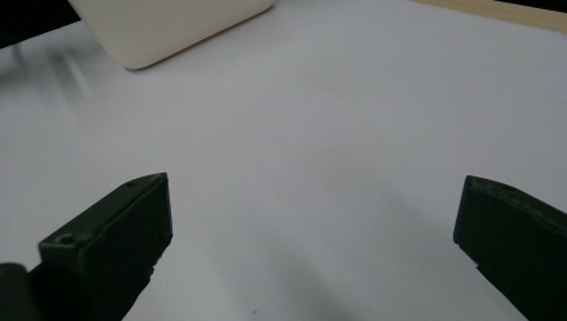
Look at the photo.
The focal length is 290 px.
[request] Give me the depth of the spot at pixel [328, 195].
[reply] 19.8 cm
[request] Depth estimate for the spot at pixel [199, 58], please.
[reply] 36.1 cm
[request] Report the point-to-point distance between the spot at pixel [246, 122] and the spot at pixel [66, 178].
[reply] 16.7 cm
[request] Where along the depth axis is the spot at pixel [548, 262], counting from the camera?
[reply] 6.4 cm
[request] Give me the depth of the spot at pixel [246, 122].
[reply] 26.4 cm
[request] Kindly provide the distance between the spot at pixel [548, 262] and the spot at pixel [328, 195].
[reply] 13.7 cm
